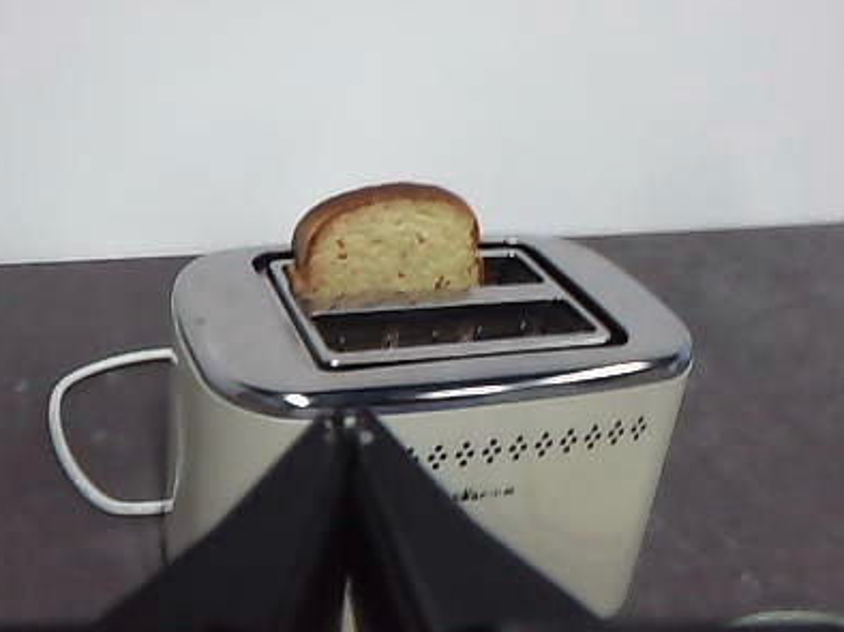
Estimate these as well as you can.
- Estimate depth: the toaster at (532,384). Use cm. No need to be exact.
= 43
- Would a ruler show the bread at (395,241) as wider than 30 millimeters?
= yes
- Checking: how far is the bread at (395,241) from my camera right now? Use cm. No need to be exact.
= 50
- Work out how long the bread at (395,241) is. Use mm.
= 97
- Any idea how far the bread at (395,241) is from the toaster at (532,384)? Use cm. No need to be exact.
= 11
